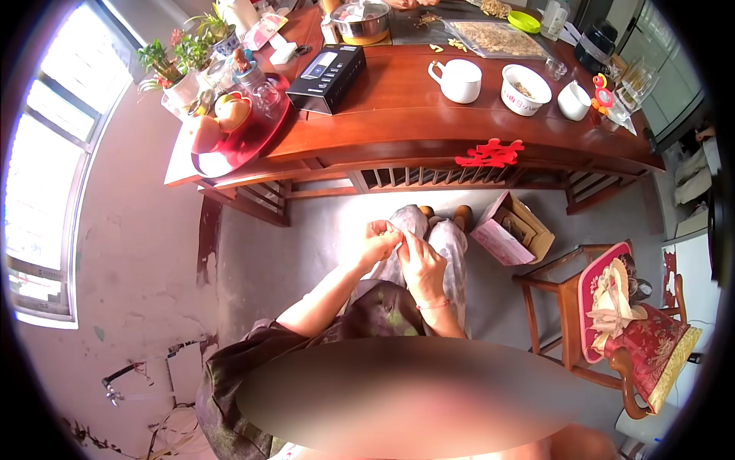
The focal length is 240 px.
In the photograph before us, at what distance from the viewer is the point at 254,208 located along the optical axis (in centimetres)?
87.5

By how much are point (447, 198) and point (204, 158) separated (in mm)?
1020

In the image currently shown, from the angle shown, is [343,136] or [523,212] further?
[523,212]

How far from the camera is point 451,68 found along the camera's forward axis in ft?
1.172

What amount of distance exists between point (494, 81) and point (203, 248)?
1469 mm

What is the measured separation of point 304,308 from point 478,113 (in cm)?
50.8

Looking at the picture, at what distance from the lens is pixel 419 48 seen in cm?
46.8

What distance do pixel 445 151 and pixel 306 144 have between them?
47.0cm

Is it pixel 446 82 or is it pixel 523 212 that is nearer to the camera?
pixel 446 82

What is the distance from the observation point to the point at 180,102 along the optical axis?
45.6 cm

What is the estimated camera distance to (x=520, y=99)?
1.141ft

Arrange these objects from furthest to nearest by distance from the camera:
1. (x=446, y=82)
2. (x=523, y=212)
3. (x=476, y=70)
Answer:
(x=523, y=212), (x=446, y=82), (x=476, y=70)

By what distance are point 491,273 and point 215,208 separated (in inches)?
61.18

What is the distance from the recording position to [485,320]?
0.955m

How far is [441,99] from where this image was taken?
44.0cm

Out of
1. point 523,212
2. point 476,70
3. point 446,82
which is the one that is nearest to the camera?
point 476,70

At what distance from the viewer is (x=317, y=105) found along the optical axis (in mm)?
432

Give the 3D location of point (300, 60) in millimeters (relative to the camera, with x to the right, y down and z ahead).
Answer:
(-190, -466, 521)

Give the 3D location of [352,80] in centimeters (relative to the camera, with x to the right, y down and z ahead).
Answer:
(-3.5, -32.7, 45.1)

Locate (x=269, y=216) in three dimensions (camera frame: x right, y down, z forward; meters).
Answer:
(-0.448, -0.047, 1.005)

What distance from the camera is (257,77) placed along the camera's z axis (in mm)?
460

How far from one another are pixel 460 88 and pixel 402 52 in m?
0.219
